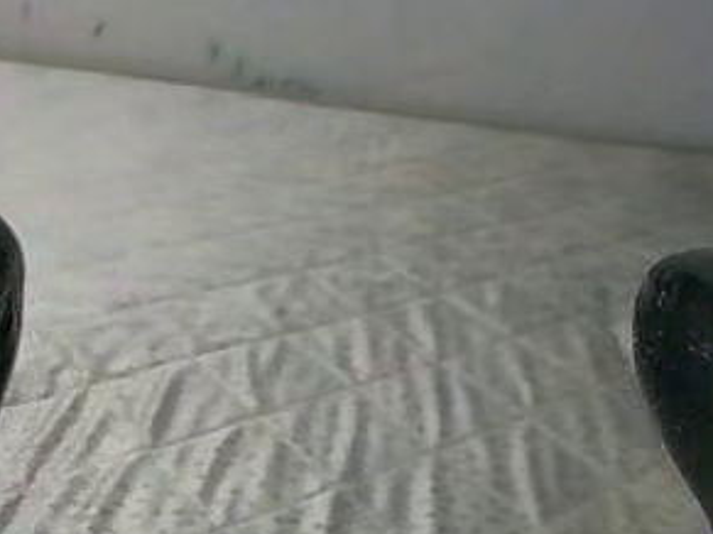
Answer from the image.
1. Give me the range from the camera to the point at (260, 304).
Roughly 36.8 inches
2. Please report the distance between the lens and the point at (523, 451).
Roughly 31.2 inches
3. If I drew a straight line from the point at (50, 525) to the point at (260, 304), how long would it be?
Roughly 13.2 inches
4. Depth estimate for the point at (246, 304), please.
Roughly 36.7 inches
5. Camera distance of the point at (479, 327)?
Roughly 37.5 inches
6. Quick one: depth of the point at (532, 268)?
Roughly 42.4 inches
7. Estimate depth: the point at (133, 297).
Roughly 36.1 inches
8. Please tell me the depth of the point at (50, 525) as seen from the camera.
Roughly 25.5 inches
